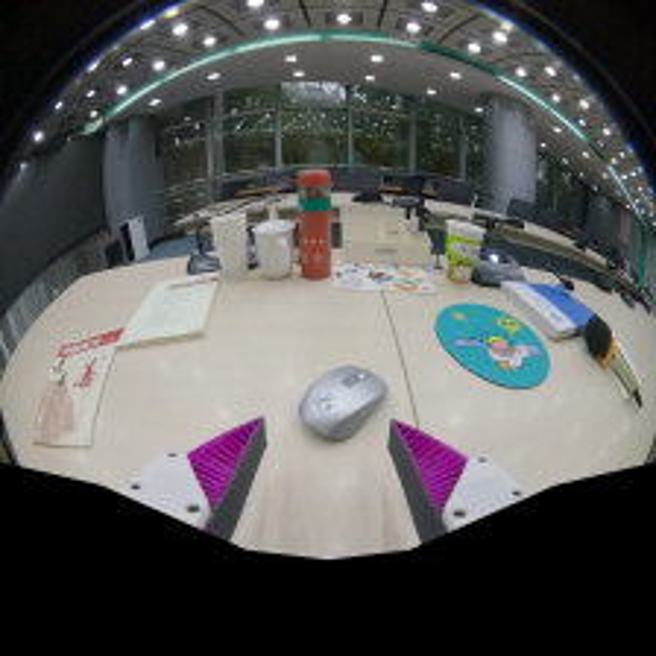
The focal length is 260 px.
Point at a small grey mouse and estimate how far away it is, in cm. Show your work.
Location: (344, 399)
Endpoints: (320, 379), (362, 420)
Span in pixels = sqrt((362 - 320)^2 + (420 - 379)^2) = 59 px
Physical span ≈ 5.7 cm
Depth = focal length * physical span / span in pixels = 260 * 5.7 / 59 = 25.1 cm
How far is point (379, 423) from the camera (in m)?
0.245
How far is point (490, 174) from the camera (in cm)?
295.7
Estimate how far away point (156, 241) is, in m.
4.067
